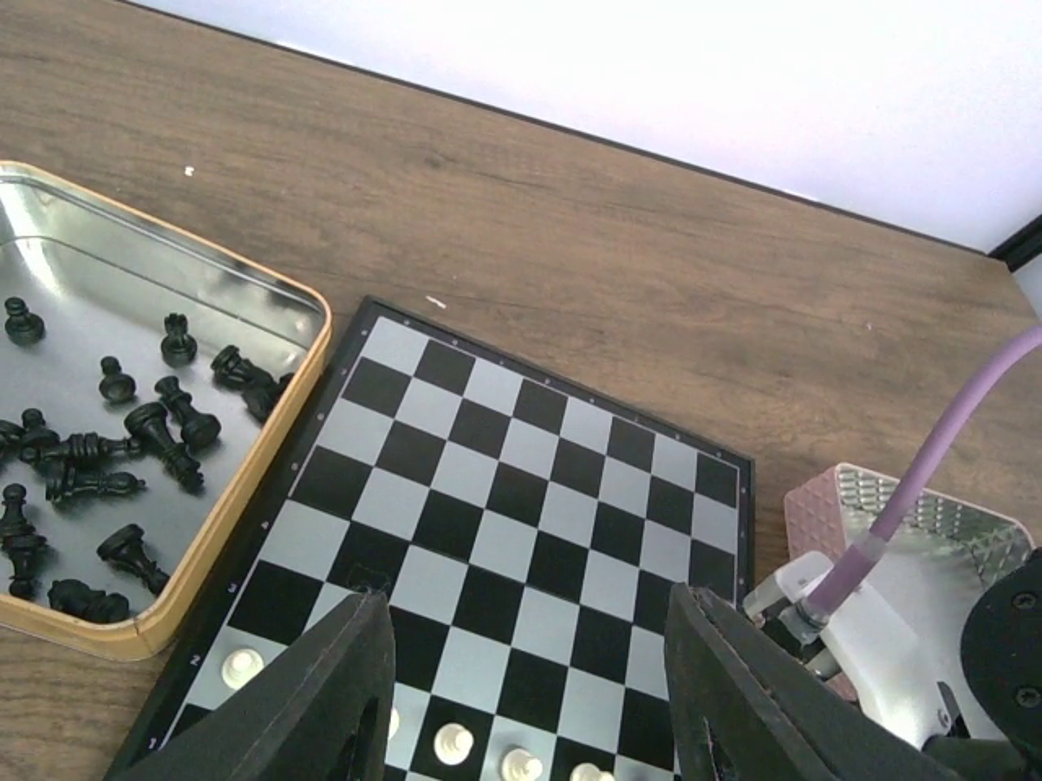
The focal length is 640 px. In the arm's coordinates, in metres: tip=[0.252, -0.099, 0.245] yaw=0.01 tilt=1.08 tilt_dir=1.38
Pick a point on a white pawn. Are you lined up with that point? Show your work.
White pawn: pixel (453, 741)
Going straight down, the gripper lands at: (351, 762)
Error right in the image ≈ 0.042 m
Error up in the image ≈ 0.010 m
Image right, in the arm's axes = (cos(yaw), sin(yaw)) = (cos(0.01), sin(0.01)) = (1.000, 0.010)
Image up, in the arm's axes = (-sin(yaw), cos(yaw)) = (-0.010, 1.000)
Move = error right × image right + error up × image up = 0.042 × (1.000, 0.010) + 0.010 × (-0.010, 1.000) = (0.042, 0.010) m
New position = tip + move = (0.252, -0.099) + (0.042, 0.010) = (0.294, -0.089) m
Length of the move = √(0.042² + 0.010²) = 0.043 m
Lined up (within 0.02 m)? 0.043 ≥ 0.02, so no
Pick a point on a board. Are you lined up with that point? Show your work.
Board: pixel (526, 516)
Going straight down, the gripper lands at: (351, 762)
Error right in the image ≈ 0.077 m
Error up in the image ≈ 0.121 m
Image right, in the arm's axes = (cos(yaw), sin(yaw)) = (cos(0.01), sin(0.01)) = (1.000, 0.010)
Image up, in the arm's axes = (-sin(yaw), cos(yaw)) = (-0.010, 1.000)
Move = error right × image right + error up × image up = 0.077 × (1.000, 0.010) + 0.121 × (-0.010, 1.000) = (0.076, 0.122) m
New position = tip + move = (0.252, -0.099) + (0.076, 0.122) = (0.328, 0.023) m
Length of the move = √(0.076² + 0.122²) = 0.144 m
Lined up (within 0.02 m)? 0.144 ≥ 0.02, so no
